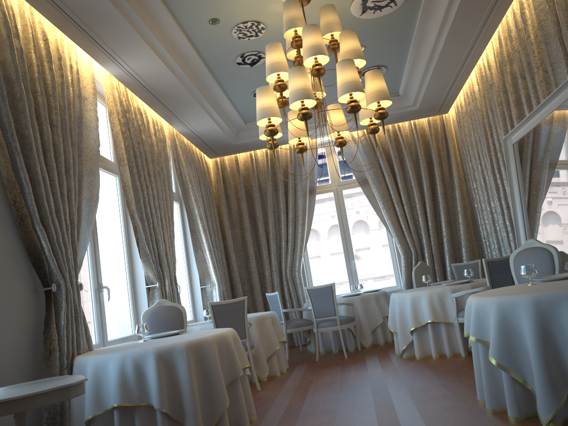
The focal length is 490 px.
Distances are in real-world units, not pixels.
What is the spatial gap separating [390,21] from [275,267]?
5.16 metres

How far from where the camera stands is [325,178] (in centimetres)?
1701

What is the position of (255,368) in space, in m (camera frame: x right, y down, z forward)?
(-0.37, 2.04, 6.43)

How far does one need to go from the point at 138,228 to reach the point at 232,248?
12.7 ft

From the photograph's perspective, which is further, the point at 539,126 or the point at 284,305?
the point at 284,305

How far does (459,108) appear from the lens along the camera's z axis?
9332 mm

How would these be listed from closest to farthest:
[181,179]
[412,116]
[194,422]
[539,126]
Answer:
1. [194,422]
2. [539,126]
3. [181,179]
4. [412,116]

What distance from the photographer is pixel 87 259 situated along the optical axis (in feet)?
18.4

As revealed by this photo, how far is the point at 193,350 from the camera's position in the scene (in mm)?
4010

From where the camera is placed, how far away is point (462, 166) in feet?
32.3

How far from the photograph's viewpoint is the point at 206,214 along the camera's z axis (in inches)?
363

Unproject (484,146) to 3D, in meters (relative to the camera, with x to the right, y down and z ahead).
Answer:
(3.32, -1.11, 8.15)

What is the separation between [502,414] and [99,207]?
5.47 meters

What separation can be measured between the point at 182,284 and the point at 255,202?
7.57 feet

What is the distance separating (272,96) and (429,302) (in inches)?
128

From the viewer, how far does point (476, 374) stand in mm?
3893

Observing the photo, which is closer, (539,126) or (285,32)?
(285,32)

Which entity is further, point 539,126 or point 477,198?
point 477,198

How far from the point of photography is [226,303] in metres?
5.85

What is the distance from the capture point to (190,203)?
869cm

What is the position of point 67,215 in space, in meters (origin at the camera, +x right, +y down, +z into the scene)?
(-2.02, 0.02, 4.59)

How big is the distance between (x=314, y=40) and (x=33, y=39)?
2681 mm

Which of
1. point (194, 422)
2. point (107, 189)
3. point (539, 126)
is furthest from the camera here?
point (107, 189)
